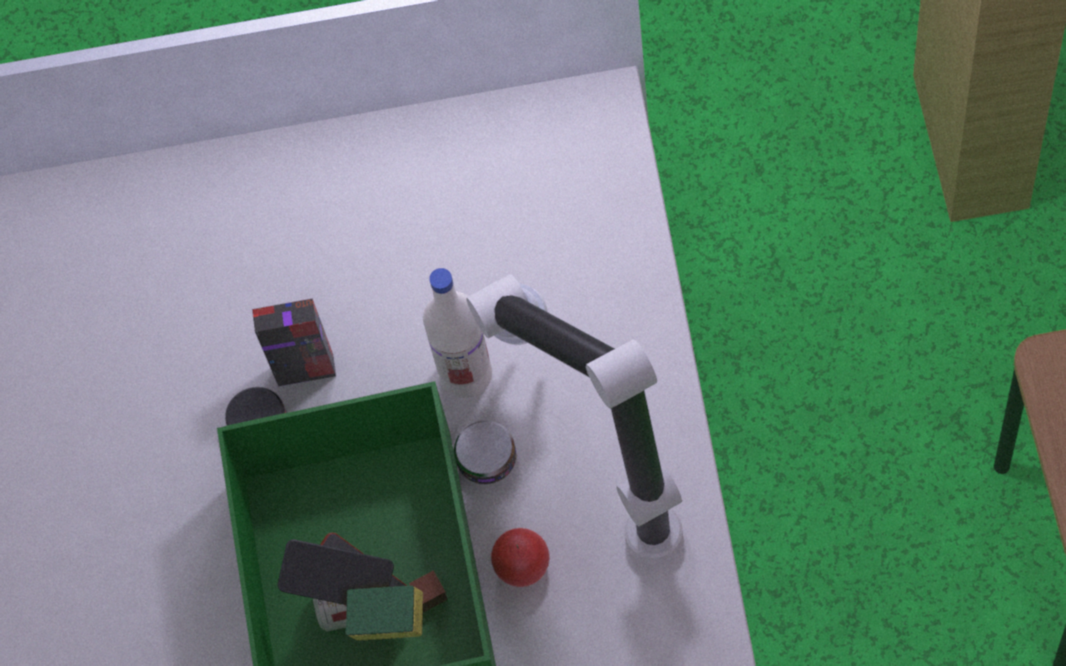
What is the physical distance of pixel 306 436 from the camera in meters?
3.42

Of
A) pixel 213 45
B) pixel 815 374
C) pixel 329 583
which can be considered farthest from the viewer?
pixel 815 374

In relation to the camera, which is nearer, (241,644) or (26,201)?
(241,644)

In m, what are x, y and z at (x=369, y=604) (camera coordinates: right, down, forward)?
(-0.212, 0.352, 3.236)

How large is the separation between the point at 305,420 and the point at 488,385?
296mm

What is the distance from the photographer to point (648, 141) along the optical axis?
3681 millimetres

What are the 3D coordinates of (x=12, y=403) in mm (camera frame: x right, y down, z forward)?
(-746, 101, 3584)

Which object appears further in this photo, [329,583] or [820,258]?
[820,258]

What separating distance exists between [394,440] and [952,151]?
1.33 m

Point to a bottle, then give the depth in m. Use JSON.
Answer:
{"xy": [455, 339], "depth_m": 3.357}

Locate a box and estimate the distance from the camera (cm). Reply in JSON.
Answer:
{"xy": [294, 342], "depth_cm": 344.2}

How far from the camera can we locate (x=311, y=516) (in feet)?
11.37

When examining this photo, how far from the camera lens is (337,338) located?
11.760 ft

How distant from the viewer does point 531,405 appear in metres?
3.51

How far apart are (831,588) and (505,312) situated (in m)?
1.25

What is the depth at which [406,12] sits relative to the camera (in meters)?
3.52

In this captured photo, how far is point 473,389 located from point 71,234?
0.67 meters

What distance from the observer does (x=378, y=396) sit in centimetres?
335.1

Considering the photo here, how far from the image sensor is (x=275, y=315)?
134.00 inches
